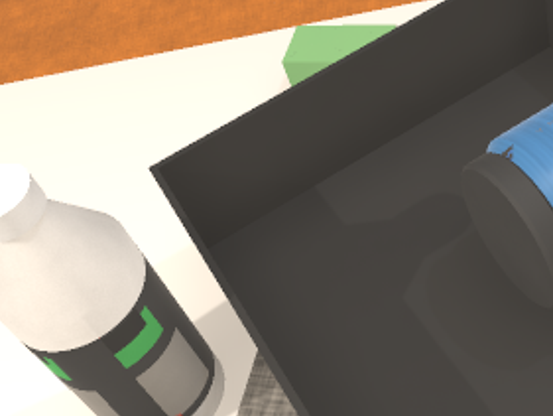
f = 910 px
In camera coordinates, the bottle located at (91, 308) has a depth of thirty-nine centimetres.
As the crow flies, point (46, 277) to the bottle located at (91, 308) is two centimetres.
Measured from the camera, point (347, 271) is fifty-one centimetres away.
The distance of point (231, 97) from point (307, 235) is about fifteen centimetres.
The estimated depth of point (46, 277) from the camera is thirty-eight centimetres.
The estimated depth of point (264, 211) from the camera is fifty-five centimetres.
